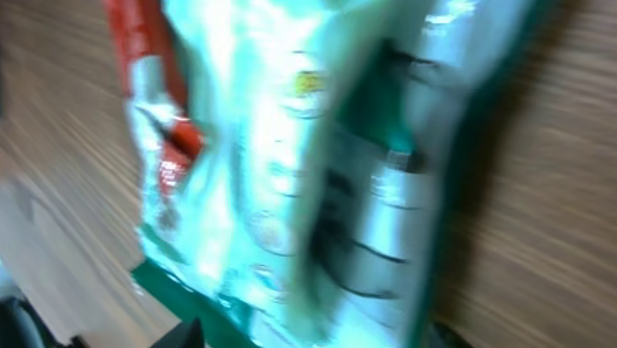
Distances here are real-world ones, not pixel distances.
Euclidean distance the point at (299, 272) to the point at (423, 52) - 64mm
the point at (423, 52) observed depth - 88mm
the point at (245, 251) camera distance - 120mm
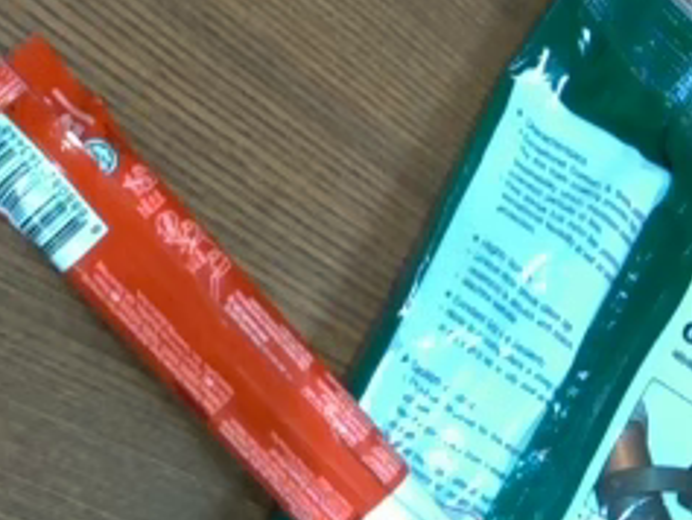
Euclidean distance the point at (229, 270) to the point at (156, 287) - 16mm
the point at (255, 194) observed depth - 217mm
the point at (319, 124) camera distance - 224mm
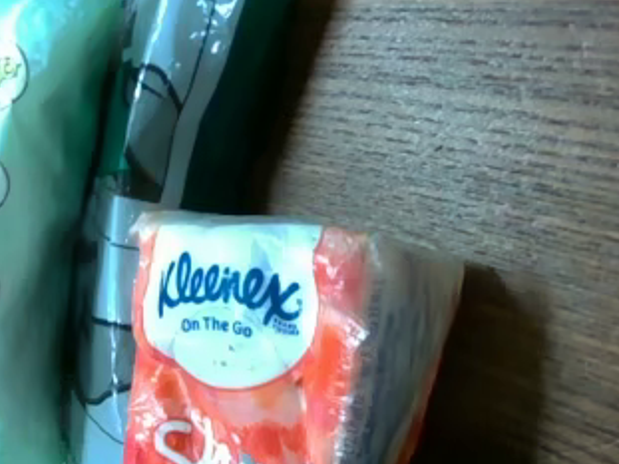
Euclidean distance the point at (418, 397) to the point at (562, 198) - 35mm
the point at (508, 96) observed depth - 98mm
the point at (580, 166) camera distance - 89mm
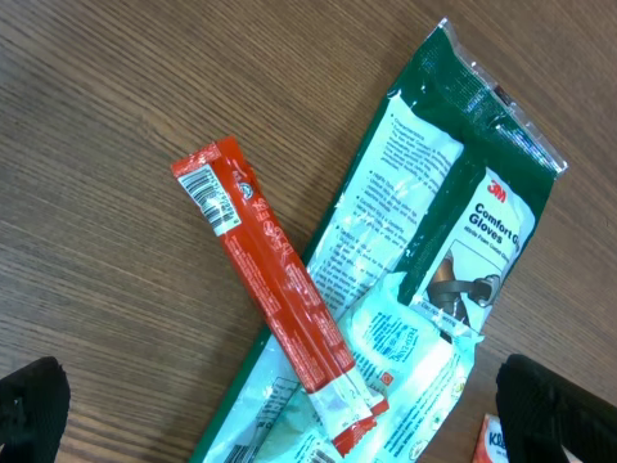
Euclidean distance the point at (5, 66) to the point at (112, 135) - 46mm
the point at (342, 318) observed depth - 209mm
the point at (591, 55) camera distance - 295mm
